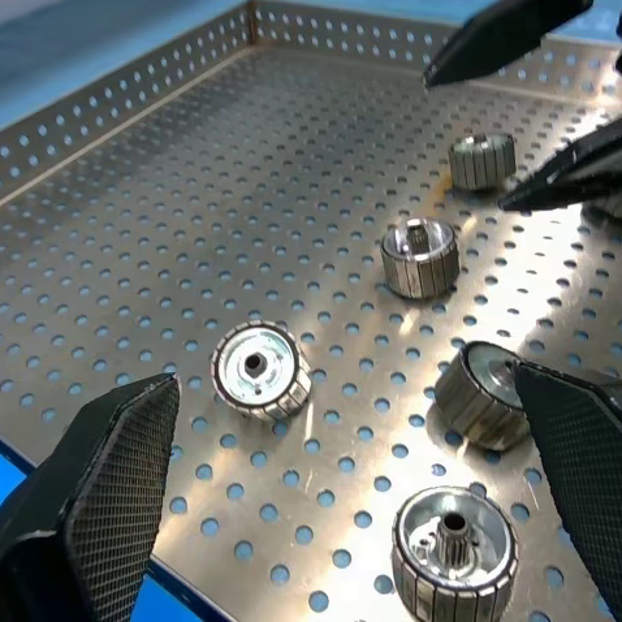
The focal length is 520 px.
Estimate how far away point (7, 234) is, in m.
0.31
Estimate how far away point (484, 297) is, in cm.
24.6
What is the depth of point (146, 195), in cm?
32.1
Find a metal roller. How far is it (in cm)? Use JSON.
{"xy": [476, 397], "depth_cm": 18.1}
